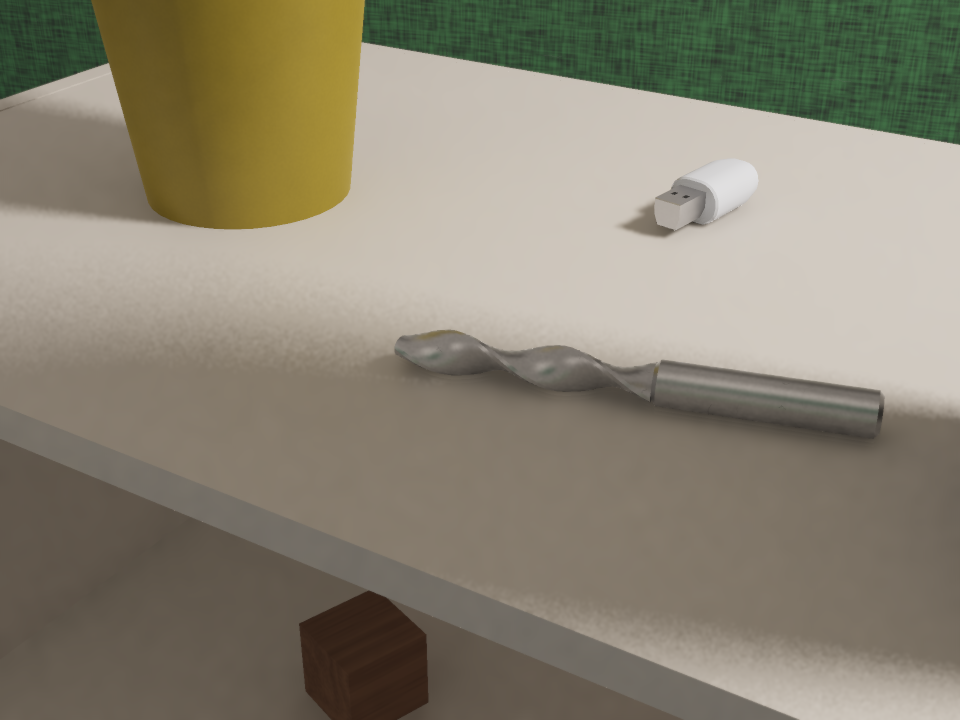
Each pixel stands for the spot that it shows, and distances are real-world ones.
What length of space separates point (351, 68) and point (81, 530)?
0.26 metres

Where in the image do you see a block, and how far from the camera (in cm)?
(365, 660), 43.2 cm

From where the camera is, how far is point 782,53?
26.47 inches

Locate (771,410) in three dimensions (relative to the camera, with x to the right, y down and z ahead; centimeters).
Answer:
(5.6, 1.0, 24.3)

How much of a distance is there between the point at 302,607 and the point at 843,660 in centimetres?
34.3

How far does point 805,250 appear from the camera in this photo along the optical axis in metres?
0.32

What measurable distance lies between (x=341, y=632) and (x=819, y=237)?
0.22 metres

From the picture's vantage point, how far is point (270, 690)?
1.526 ft

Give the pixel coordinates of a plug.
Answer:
[706,193]

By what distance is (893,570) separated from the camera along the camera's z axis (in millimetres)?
209

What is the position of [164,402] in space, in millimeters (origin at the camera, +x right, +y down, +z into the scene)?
(-64, 9, 256)

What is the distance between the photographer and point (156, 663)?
18.81 inches

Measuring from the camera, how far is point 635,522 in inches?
8.68

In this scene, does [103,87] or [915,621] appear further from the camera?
[103,87]

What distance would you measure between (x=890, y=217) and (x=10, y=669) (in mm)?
352

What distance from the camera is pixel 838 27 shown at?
658 millimetres

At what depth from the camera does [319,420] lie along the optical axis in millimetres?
250

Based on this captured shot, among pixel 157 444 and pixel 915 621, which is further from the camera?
pixel 157 444

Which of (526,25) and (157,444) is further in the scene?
(526,25)
